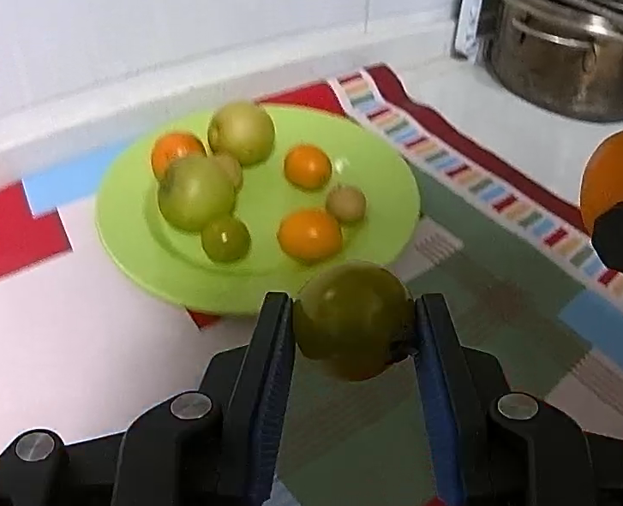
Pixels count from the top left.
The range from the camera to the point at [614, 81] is 44.3 centimeters.
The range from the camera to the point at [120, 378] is 26.7 centimeters.
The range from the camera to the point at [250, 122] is 37.4 centimeters.
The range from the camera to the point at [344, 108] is 46.6 centimeters.
